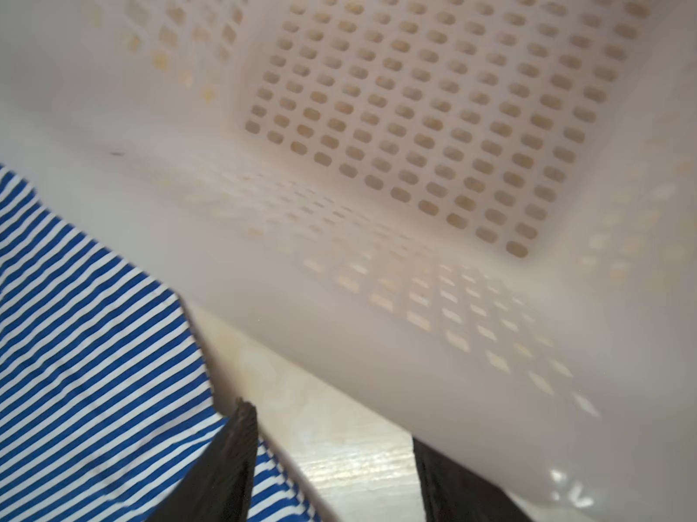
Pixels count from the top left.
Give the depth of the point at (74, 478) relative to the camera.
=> 0.208 meters.
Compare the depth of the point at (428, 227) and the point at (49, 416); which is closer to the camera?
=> The point at (428, 227).
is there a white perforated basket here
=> Yes.
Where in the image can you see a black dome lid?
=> I can't see the black dome lid here.
